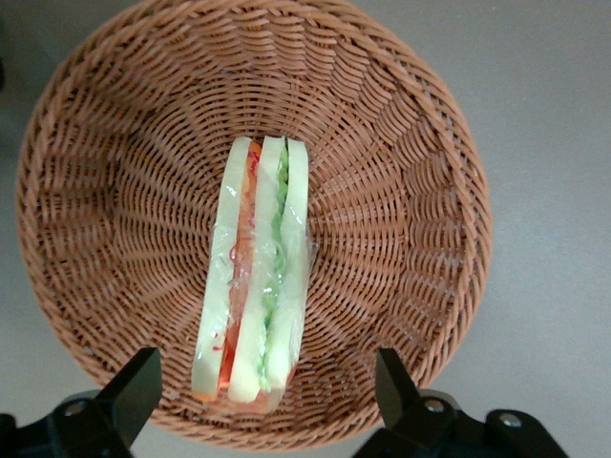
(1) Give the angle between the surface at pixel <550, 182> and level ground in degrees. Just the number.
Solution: 0
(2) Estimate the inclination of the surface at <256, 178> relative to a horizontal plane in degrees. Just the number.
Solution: 45
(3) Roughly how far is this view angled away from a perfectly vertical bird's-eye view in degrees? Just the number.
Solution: 12
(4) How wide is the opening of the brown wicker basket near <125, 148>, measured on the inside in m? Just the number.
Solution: 0.278
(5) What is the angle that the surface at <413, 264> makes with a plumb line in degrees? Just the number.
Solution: 29
